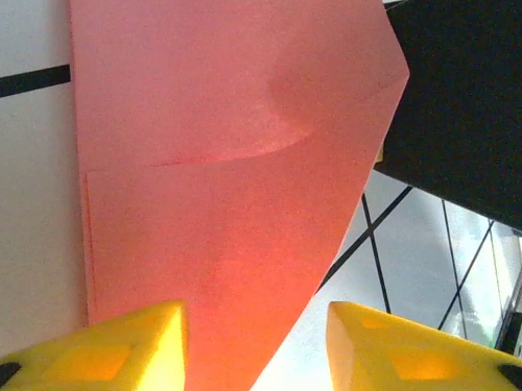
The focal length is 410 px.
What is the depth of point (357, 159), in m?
0.10
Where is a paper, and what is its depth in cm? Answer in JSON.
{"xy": [193, 90], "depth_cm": 12.0}
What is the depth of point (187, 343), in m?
0.10
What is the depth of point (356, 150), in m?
0.10
